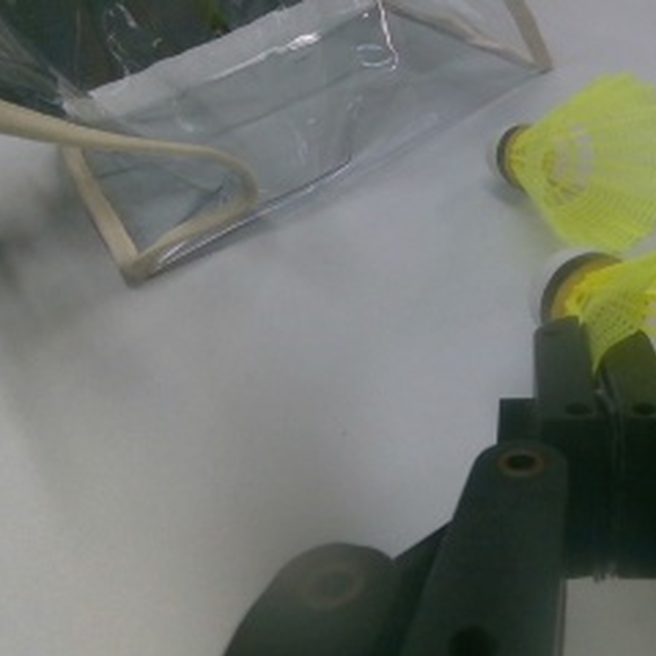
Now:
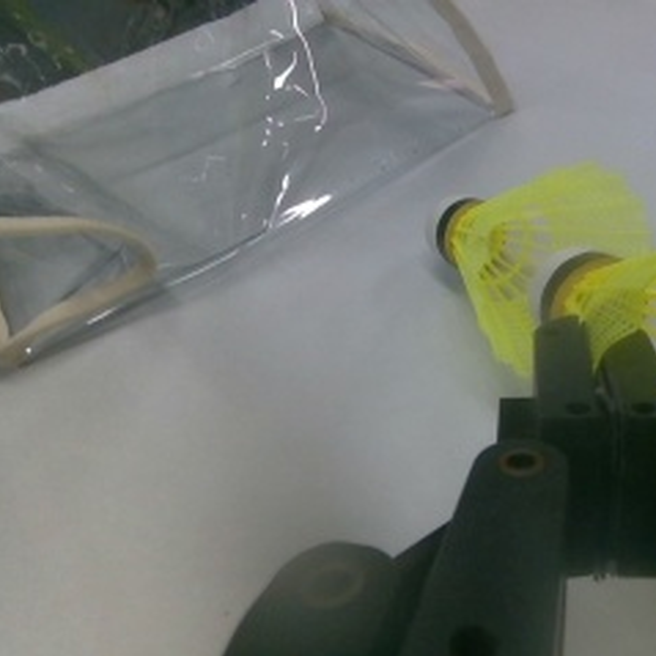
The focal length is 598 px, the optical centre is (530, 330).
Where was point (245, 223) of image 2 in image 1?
[327, 162]
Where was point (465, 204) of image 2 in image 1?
[517, 129]
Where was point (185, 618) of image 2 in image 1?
[310, 438]
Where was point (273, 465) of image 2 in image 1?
[369, 334]
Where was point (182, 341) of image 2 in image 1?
[282, 253]
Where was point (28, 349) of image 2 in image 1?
[155, 263]
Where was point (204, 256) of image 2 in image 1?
[293, 190]
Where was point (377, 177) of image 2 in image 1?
[436, 124]
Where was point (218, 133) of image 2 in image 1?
[291, 98]
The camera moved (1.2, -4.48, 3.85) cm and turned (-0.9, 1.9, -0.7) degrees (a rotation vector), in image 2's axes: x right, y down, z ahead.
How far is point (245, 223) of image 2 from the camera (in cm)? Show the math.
Match in image 1: (327, 162)
Lens distortion: small
With the camera's turn undone = (327, 162) rotated by (0.9, -1.9, 0.7) degrees = (306, 147)
Parallax in y = 147 - 223 = -76 px
Pixels from centre = 147 - 330 = -183 px
Depth = (focal length * move down - pixels from centre * move ahead) / parallax = (598 * (-4.48) - (-183) * 3.85) / (-76) = (-2679.04 - (-704.55)) / (-76) = -1974.49 / (-76) = 26.0 cm
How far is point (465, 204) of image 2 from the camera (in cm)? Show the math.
Match in image 1: (517, 129)
Lens distortion: small
With the camera's turn undone = (517, 129) rotated by (0.9, -1.9, 0.7) degrees = (500, 118)
Parallax in y = 118 - 204 = -86 px
Pixels from centre = 118 - 330 = -212 px
Depth = (focal length * move down - pixels from centre * move ahead) / parallax = (598 * (-4.48) - (-212) * 3.85) / (-86) = (-2679.04 - (-816.2)) / (-86) = -1862.84 / (-86) = 21.7 cm
